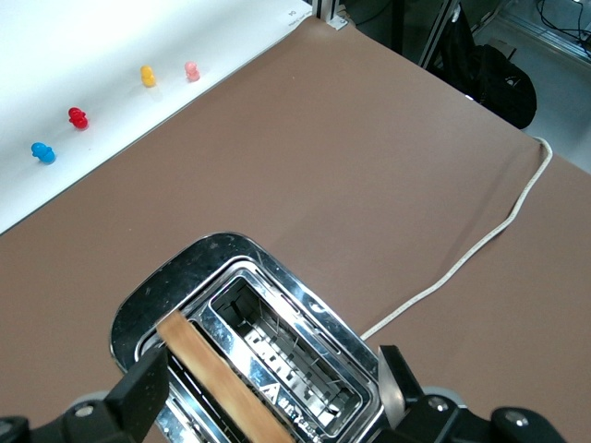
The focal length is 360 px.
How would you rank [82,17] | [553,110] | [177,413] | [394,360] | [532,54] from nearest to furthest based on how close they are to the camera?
[394,360], [177,413], [82,17], [553,110], [532,54]

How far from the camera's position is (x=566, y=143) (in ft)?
4.802

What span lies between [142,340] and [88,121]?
1.570ft

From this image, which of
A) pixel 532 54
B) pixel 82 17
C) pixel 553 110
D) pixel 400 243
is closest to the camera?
pixel 400 243

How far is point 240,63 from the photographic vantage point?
0.671 m

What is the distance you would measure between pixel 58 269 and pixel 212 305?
31.8 cm

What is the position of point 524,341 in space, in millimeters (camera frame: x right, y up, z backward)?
(294, -155, -459)

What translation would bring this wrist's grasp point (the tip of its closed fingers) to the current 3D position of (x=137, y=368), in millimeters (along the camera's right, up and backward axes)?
(-47, 7, 36)

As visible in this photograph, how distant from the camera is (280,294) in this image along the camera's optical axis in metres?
0.301

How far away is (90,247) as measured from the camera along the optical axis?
499 millimetres

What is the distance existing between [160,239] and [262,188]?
166 millimetres

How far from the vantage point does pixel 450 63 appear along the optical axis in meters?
1.295

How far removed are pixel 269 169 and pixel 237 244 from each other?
0.268 metres

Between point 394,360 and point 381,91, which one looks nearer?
point 394,360

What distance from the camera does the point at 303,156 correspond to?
575mm

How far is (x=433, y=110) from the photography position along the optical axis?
0.625 metres

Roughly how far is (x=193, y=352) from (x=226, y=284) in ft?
0.227

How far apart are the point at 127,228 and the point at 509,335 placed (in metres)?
0.542

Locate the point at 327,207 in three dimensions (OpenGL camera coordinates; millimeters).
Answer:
(45, 24, -537)

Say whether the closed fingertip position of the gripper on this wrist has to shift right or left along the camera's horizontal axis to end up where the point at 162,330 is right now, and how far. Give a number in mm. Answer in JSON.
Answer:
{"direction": "left", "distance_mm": 87}

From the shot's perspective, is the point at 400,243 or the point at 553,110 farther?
the point at 553,110

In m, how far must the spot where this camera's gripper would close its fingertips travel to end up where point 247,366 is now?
0.124

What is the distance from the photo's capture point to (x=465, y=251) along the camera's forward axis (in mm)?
512

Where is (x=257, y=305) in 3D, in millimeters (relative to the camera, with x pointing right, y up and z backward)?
(-41, -84, -364)

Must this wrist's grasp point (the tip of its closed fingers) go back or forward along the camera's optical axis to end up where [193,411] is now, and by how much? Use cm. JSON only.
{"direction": "forward", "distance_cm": 9.7}

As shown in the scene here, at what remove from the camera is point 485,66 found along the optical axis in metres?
1.292
